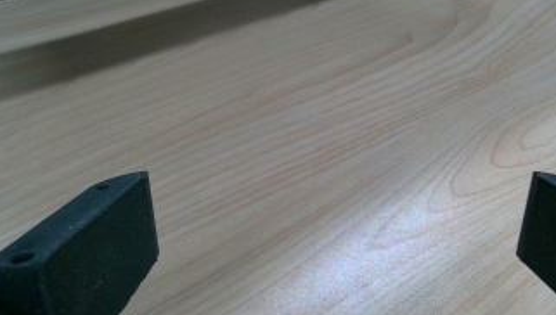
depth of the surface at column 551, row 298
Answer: Roughly 0.176 metres.
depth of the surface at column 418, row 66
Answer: Roughly 0.357 metres.
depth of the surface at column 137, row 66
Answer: Roughly 0.398 metres.
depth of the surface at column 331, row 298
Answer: Roughly 0.187 metres.
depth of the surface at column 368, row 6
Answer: Roughly 0.482 metres.
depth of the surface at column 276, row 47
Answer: Roughly 0.409 metres.
